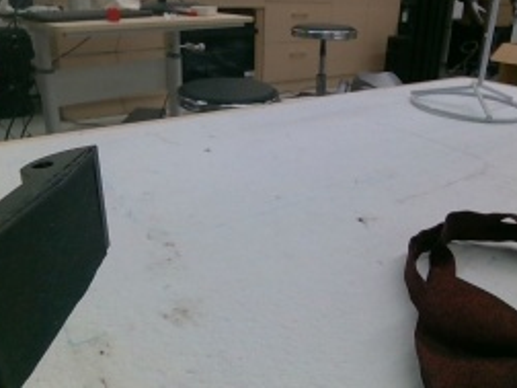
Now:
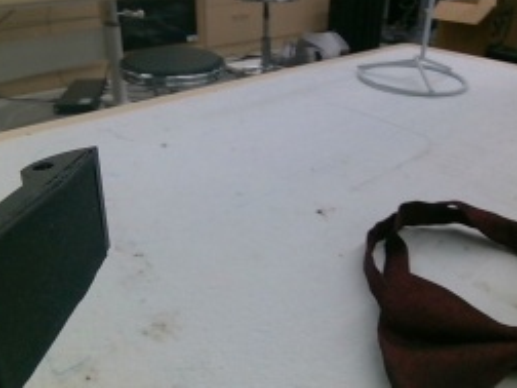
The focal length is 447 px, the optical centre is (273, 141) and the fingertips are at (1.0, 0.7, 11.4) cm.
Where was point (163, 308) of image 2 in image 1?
[186, 295]
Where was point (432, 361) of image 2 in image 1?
[477, 372]
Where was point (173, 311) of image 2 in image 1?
[196, 298]
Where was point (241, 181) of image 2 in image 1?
[280, 186]
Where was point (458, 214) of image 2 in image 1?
[514, 230]
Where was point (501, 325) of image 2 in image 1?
out of view
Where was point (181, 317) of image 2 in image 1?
[204, 305]
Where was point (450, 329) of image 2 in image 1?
[499, 339]
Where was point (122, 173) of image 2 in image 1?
[162, 171]
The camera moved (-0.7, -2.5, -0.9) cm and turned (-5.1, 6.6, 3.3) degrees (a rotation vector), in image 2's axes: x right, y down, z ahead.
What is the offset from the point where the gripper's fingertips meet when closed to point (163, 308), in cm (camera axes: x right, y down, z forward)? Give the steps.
Match in image 1: (186, 295)
Lens distortion: small
Without the rotation = (186, 295) rotated by (5.1, -6.6, -3.3) degrees = (142, 262)
Parallax in y = 262 - 308 = -46 px
Pixels from centre = 262 - 141 = 121 px
Depth = (focal length * move down - pixels from centre * move ahead) / parallax = (447 * (-2.5) - 121 * (-0.9)) / (-46) = (-1117.5 - (-108.9)) / (-46) = -1008.6 / (-46) = 21.9 cm
Right of the camera = (x - centre x) * depth / focal length = (163 - 273) * 21.9 / 447 = -5.4 cm
Down from the camera = (y - centre y) * depth / focal length = (308 - 141) * 21.9 / 447 = 8.2 cm
From the fingertips = (right, down, depth) - fingertips = (-5.4, 8.2, 21.9) - (1.0, 0.7, 11.4) = (-6.4, 7.5, 10.5) cm
Would closing now pinch that exact spot? no
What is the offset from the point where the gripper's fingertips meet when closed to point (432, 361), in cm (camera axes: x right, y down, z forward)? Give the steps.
Match in image 1: (477, 372)
Lens distortion: small
Without the rotation = (477, 372) rotated by (5.1, -6.6, -3.3) degrees = (422, 305)
Parallax in y = 305 - 361 = -56 px
Pixels from centre = 305 - 141 = 164 px
Depth = (focal length * move down - pixels from centre * move ahead) / parallax = (447 * (-2.5) - 164 * (-0.9)) / (-56) = (-1117.5 - (-147.6)) / (-56) = -969.9 / (-56) = 17.3 cm
Right of the camera ~ 6.3 cm
Down from the camera ~ 8.7 cm
From the fingertips = (right, down, depth) - fingertips = (6.3, 8.7, 17.3) - (1.0, 0.7, 11.4) = (5.3, 8.0, 5.9) cm
Would closing now pinch that exact spot? no
